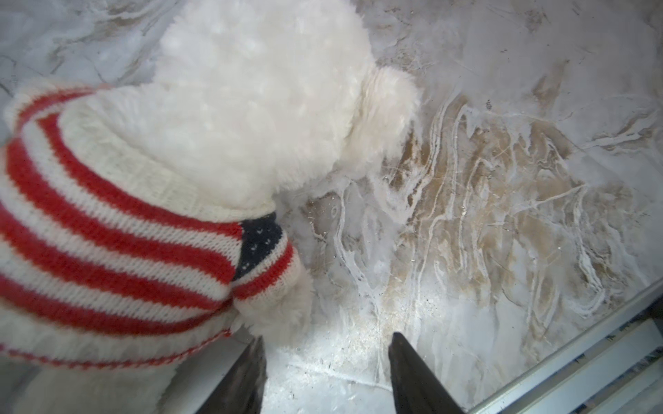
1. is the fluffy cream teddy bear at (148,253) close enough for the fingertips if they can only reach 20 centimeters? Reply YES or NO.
YES
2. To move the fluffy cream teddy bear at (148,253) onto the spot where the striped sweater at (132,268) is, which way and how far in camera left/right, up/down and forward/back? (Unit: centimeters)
Left: 0.5 centimeters, then down: 0.5 centimeters, then back: 0.2 centimeters
